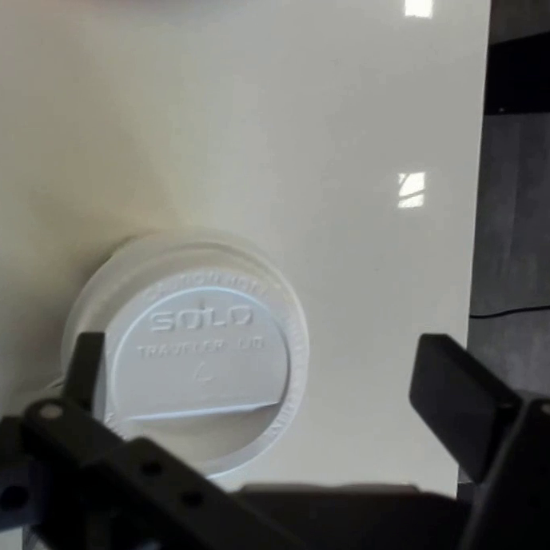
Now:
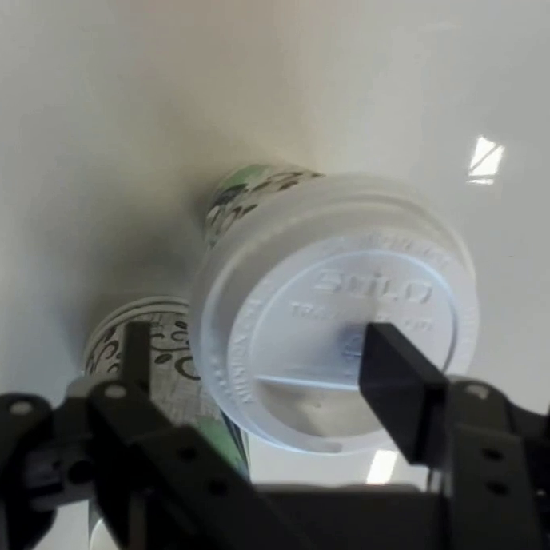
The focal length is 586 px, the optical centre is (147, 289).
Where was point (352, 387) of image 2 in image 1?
[212, 410]
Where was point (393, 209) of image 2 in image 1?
[202, 252]
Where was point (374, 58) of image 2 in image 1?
[207, 130]
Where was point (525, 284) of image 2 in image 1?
[398, 292]
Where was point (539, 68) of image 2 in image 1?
[346, 111]
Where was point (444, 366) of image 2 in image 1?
[287, 375]
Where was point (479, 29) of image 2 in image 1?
[286, 91]
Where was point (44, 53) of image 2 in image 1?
out of view
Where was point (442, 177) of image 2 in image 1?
[295, 214]
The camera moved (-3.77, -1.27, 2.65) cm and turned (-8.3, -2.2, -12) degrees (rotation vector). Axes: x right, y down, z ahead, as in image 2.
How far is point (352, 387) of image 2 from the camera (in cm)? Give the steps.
Same point in image 1: (212, 410)
Lens distortion: small
With the camera's turn undone = (212, 410) rotated by (8.3, 2.2, 12) degrees = (216, 337)
Parallax in x = 216 - 352 = -136 px
Pixels from centre = 216 - 147 = 69 px
Depth = (focal length × move right - pixels from centre × move ahead) / parallax = (586 × (-3.77) - 69 × 2.65) / (-136) = (-2209.22 - 182.85) / (-136) = -2392.07 / (-136) = 17.6 cm
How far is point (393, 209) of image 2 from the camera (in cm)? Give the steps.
Same point in image 1: (202, 252)
Lens distortion: small
With the camera's turn undone = (202, 252) rotated by (8.3, 2.2, 12) degrees = (242, 181)
Parallax in x = 242 - 393 = -151 px
Pixels from centre = 242 - 147 = 95 px
Depth = (focal length × move right - pixels from centre × move ahead) / parallax = (586 × (-3.77) - 95 × 2.65) / (-151) = (-2209.22 - 251.75) / (-151) = -2460.97 / (-151) = 16.3 cm
